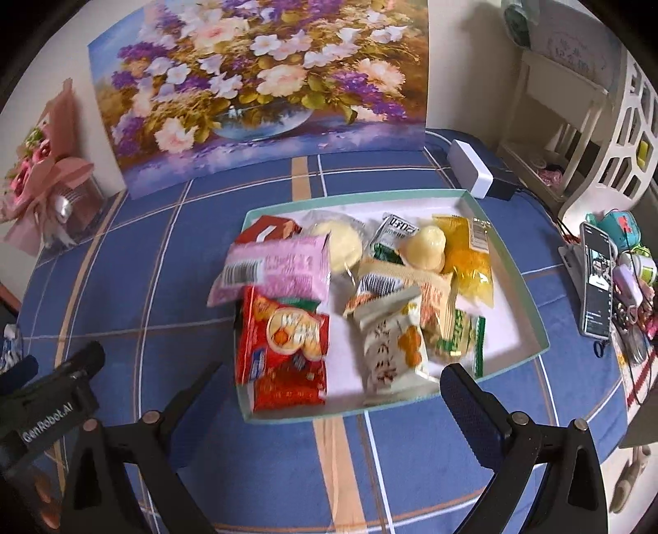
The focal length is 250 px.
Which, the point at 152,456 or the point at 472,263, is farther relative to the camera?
the point at 472,263

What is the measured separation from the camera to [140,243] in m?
0.310

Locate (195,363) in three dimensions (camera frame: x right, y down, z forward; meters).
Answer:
(-0.138, 0.075, 0.219)

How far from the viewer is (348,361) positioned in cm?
21.5

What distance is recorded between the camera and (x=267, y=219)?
0.271 metres

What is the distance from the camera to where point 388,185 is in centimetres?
33.8

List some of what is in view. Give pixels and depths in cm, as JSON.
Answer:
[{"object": "red biscuit packet", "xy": [284, 341], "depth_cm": 16.4}]

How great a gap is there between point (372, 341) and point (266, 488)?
0.521ft

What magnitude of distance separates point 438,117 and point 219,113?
0.447m

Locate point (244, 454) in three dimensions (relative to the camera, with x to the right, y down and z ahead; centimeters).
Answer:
(-7.7, 14.3, 17.6)

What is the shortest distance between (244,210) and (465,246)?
0.916 feet

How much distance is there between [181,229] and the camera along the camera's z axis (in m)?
0.315

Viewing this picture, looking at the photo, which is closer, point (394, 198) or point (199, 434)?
point (199, 434)

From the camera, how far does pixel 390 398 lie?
18.4cm

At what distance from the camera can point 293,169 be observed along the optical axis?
0.368 meters

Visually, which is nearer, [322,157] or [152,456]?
[152,456]

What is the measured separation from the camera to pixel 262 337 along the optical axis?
0.165m

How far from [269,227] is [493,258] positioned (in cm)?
25.9
